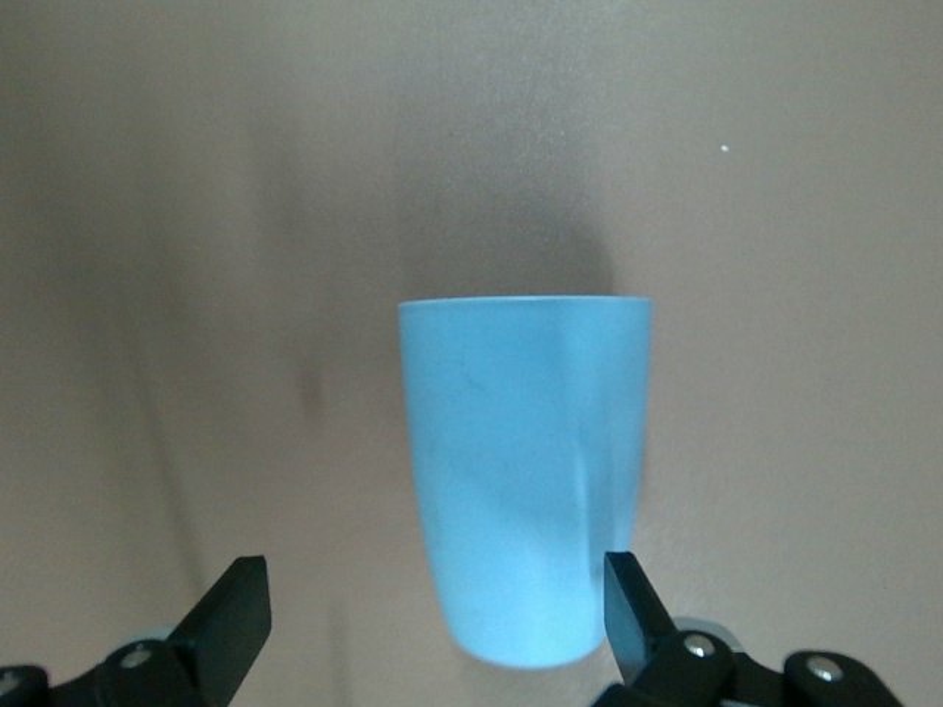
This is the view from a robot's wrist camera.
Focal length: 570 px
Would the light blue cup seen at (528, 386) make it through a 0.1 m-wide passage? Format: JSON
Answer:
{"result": true}
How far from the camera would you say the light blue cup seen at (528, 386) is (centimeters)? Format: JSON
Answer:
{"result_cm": 14.8}
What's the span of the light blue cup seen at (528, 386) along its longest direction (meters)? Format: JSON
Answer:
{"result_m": 0.105}
